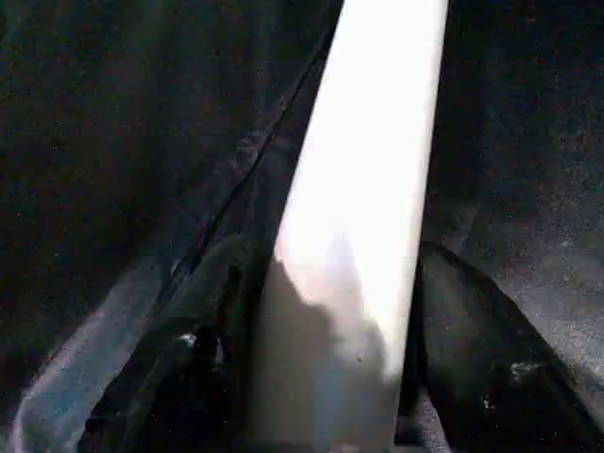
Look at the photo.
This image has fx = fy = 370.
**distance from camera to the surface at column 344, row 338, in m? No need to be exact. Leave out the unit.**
0.08

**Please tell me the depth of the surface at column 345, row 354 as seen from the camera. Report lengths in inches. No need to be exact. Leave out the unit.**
3

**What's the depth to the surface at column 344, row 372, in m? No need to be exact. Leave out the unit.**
0.07

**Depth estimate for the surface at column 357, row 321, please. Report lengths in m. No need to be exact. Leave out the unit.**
0.08

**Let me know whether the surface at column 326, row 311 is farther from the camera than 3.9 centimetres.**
yes

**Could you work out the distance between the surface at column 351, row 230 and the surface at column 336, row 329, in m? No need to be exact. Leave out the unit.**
0.02

